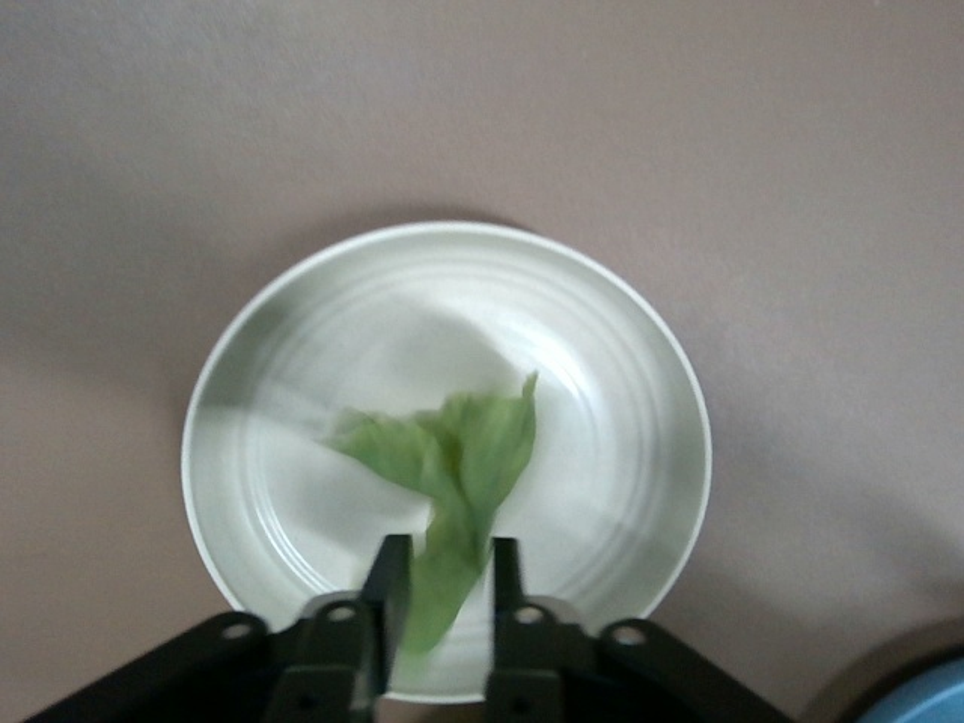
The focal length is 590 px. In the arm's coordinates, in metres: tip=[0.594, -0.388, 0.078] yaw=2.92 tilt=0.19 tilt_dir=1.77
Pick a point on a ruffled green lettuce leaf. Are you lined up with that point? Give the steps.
Ruffled green lettuce leaf: at (451, 467)
Going straight down, the gripper lands at: (448, 527)
Gap right in the image ~ 0.001 m
Gap up in the image ~ 0.017 m
Image right, in the arm's axes = (cos(yaw), sin(yaw)) = (cos(2.92), sin(2.92)) = (-0.976, 0.220)
Image up, in the arm's axes = (-sin(yaw), cos(yaw)) = (-0.220, -0.976)
Move = gap right * image right + gap up * image up = 0.001 * (-0.976, 0.220) + 0.017 * (-0.220, -0.976) = (-0.005, -0.016) m
Target = tip + move = (0.594, -0.388) + (-0.005, -0.016) = (0.589, -0.404) m
Length of the move = sqrt((-0.005)**2 + (-0.016)**2) = 0.017 m
Lined up (within 0.02 m)? 0.017 < 0.02, so yes
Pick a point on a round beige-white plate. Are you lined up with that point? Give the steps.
Round beige-white plate: at (633, 378)
Going straight down, the gripper lands at: (448, 527)
Gap right in the image ~ 0.072 m
Gap up in the image ~ 0.040 m
Image right, in the arm's axes = (cos(yaw), sin(yaw)) = (cos(2.92), sin(2.92)) = (-0.976, 0.220)
Image up, in the arm's axes = (-sin(yaw), cos(yaw)) = (-0.220, -0.976)
Move = gap right * image right + gap up * image up = 0.072 * (-0.976, 0.220) + 0.040 * (-0.220, -0.976) = (-0.079, -0.023) m
Target = tip + move = (0.594, -0.388) + (-0.079, -0.023) = (0.515, -0.411) m
Length of the move = sqrt((-0.079)**2 + (-0.023)**2) = 0.082 m
Lined up (within 0.02 m)? 0.082 >= 0.02, so no
